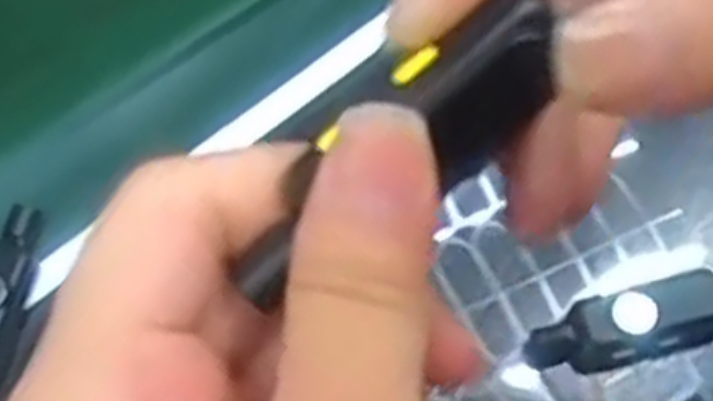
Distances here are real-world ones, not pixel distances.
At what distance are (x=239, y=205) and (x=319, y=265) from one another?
0.017 metres

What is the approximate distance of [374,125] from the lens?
0.475ft

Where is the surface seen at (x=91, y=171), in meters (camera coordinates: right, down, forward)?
(-0.081, -0.009, 0.358)

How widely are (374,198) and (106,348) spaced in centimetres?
3.7

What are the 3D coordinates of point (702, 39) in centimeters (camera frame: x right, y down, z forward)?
(4.2, -2.0, 13.6)

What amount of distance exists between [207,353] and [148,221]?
1.9 cm

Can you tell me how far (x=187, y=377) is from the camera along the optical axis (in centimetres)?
14.4

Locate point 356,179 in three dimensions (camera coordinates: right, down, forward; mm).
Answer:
(0, -3, 145)

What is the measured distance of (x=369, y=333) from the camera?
0.451ft

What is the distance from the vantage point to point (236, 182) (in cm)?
15.6

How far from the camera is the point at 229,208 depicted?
0.509 feet

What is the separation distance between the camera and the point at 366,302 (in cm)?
14.0

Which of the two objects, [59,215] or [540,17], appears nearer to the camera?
[540,17]

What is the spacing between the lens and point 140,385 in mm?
138

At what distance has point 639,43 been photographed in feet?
0.447

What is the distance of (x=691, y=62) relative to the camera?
0.136m

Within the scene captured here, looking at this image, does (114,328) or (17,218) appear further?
(17,218)

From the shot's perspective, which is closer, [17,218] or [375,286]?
[375,286]

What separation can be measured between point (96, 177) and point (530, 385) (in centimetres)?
14.6
